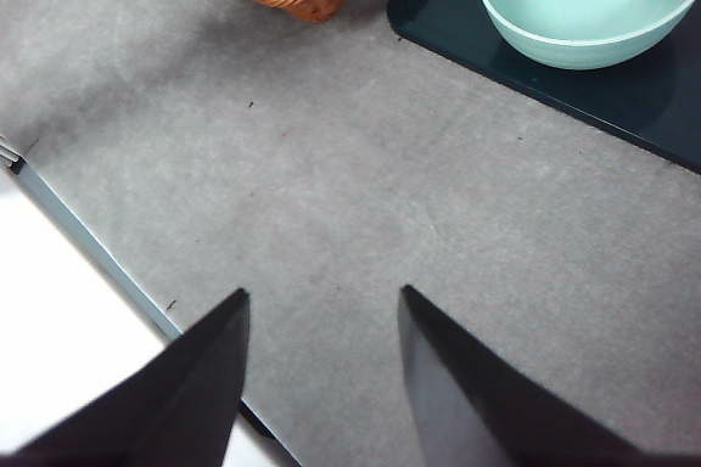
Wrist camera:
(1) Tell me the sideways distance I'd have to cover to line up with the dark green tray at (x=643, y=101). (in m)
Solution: right: 0.186
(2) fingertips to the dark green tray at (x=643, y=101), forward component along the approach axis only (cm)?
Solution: 20.8
